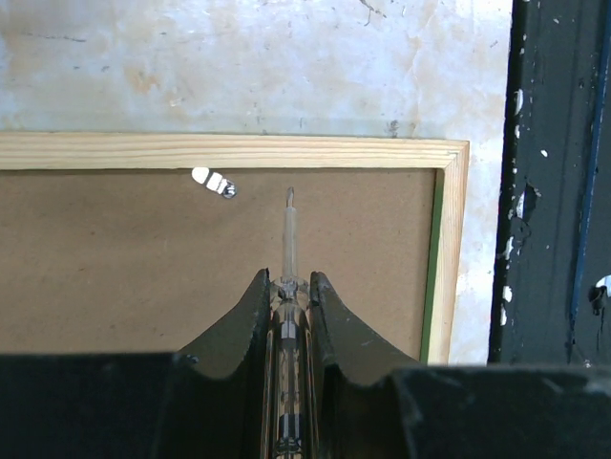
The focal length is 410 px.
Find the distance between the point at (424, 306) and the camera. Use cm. 25.0 centimetres
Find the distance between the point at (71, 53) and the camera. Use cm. 17.5 centimetres
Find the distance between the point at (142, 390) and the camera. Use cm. 3.2 centimetres
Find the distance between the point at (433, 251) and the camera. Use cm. 24.0 centimetres
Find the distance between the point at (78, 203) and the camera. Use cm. 17.9 centimetres
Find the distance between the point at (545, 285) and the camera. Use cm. 29.2 centimetres
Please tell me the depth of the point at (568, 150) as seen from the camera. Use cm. 27.4 centimetres
